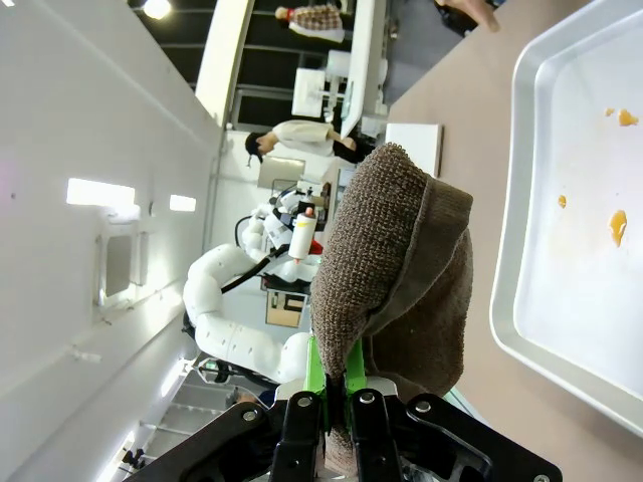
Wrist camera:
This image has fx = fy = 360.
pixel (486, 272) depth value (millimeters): 469
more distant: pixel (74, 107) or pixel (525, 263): pixel (74, 107)
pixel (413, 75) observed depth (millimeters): 3385
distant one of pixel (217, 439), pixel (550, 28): pixel (550, 28)
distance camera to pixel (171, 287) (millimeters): 4129
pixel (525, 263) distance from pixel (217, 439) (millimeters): 387
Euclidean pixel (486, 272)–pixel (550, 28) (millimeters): 327
